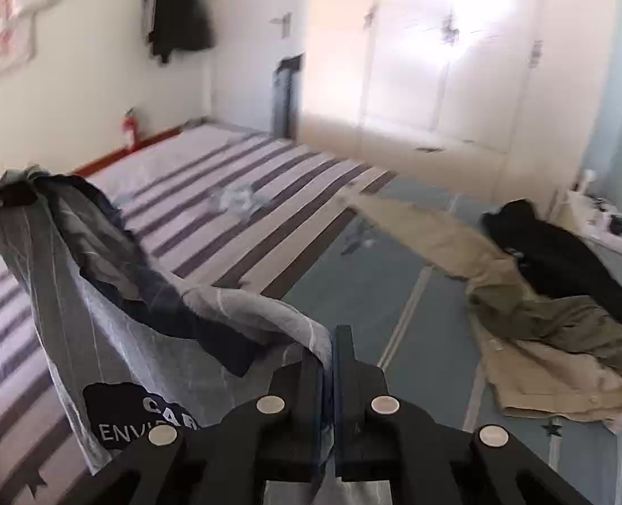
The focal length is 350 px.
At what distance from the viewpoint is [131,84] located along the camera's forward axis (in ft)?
6.994

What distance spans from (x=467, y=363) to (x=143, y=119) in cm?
273.4

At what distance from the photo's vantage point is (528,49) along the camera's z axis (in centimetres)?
115.8

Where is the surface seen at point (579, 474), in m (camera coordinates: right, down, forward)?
(0.443, 0.380, 0.361)

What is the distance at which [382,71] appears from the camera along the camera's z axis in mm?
1581

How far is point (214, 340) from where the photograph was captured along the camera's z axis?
5.49 inches

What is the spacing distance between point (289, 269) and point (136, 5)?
240.8 cm

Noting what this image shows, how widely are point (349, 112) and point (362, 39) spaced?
418 mm

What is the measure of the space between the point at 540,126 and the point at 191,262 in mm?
1579

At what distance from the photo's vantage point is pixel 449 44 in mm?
1343

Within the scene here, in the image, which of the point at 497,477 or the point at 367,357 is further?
the point at 367,357

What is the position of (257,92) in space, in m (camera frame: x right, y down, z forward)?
(-0.449, -1.300, 2.607)

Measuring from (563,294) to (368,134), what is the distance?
142.9 cm

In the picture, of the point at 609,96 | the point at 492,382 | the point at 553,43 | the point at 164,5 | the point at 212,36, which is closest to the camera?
the point at 492,382

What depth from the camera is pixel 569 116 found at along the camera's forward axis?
1200 millimetres

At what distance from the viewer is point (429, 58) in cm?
143.1

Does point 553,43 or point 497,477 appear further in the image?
point 553,43

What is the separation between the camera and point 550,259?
0.672 metres

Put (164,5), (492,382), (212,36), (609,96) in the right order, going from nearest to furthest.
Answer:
(492,382)
(609,96)
(164,5)
(212,36)

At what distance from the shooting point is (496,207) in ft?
3.486

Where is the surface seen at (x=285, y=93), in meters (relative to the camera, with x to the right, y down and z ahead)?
(-0.166, -0.999, 2.032)

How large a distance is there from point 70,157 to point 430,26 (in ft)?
7.763

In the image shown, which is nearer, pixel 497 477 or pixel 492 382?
pixel 497 477
